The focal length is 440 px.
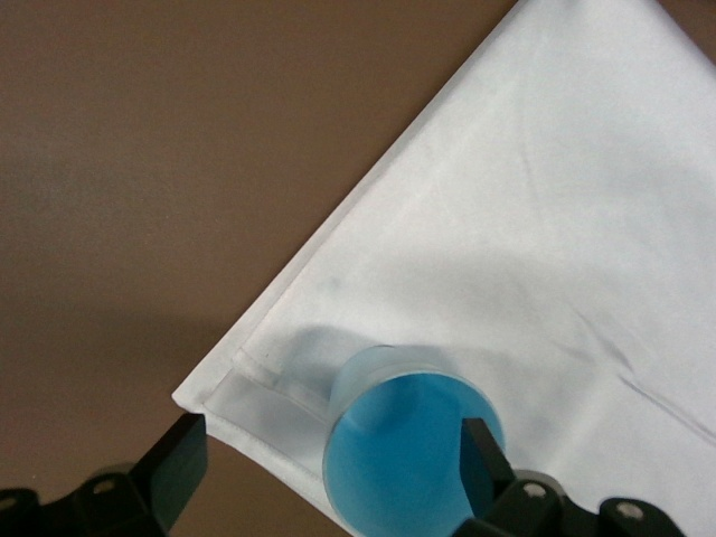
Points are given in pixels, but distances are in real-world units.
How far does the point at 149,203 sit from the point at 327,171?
3.93 inches

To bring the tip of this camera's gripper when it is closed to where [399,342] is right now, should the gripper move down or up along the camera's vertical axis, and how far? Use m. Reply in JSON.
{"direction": "up", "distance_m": 0.021}

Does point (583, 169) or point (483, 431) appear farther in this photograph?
point (583, 169)

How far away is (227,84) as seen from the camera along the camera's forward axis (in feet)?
0.78

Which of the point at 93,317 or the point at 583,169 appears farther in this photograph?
the point at 583,169

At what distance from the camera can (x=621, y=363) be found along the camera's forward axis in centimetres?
27.8

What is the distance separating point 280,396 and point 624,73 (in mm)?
284

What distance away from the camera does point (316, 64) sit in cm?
24.3

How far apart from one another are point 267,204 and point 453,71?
0.438ft

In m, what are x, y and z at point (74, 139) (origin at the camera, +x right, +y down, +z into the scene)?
(-0.154, -0.072, 0.230)

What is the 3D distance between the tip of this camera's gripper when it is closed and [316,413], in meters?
0.09

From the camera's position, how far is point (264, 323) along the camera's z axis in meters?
0.24

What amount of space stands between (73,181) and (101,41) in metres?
0.08

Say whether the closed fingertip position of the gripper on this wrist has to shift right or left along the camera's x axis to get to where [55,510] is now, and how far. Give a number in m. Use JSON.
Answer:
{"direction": "left", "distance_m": 0.063}

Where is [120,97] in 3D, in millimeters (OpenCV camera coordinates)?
(-130, -95, 232)

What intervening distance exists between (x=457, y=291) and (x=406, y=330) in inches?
1.51

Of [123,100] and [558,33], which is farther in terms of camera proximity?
[558,33]

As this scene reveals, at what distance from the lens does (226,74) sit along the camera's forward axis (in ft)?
0.78

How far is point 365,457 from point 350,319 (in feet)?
0.25

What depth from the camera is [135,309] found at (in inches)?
9.48

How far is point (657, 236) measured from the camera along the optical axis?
0.28 meters

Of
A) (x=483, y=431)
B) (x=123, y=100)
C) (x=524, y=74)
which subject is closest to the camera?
(x=483, y=431)

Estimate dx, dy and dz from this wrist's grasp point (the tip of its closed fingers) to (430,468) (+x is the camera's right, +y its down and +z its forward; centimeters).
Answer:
(4.5, 3.6, 5.4)

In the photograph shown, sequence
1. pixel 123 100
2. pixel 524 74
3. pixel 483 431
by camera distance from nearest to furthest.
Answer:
pixel 483 431 < pixel 123 100 < pixel 524 74

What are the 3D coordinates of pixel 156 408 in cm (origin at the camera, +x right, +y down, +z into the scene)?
(-11.7, 7.8, 24.6)

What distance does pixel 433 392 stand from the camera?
9.77 inches

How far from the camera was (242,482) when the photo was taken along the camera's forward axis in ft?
0.84
